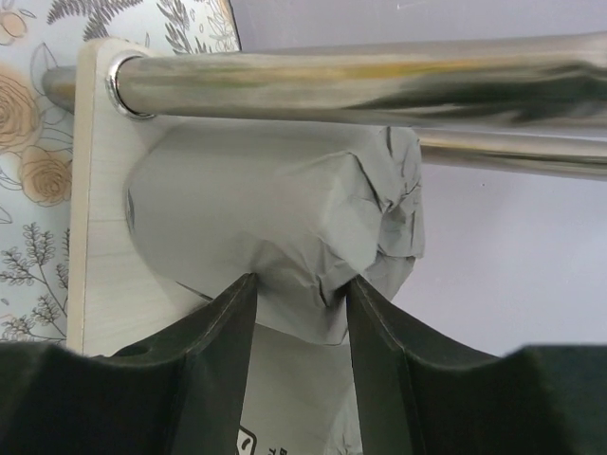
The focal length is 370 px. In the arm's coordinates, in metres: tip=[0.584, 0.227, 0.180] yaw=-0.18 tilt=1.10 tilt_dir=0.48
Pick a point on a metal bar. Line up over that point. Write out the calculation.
Metal bar: at (360, 81)
Where the gripper would land: (90, 221)
Error right in the picture ≈ -0.011 m, ignoring height (the point only appears right of the landing spot because of the viewpoint)
Error up in the picture ≈ 0.072 m
Picture right, in the arm's axes = (cos(yaw), sin(yaw)) = (cos(-0.18), sin(-0.18)) = (0.984, -0.179)
Picture up, in the arm's axes = (-sin(yaw), cos(yaw)) = (0.179, 0.984)
Move = error right * picture right + error up * picture up = -0.011 * (0.984, -0.179) + 0.072 * (0.179, 0.984) = (0.002, 0.073) m
New position = tip + move = (0.584, 0.227) + (0.002, 0.073) = (0.586, 0.300) m
Distance to move = sqrt(0.002^2 + 0.073^2) = 0.073 m
Lined up already (within 0.02 m)? 0.073 >= 0.02, so no
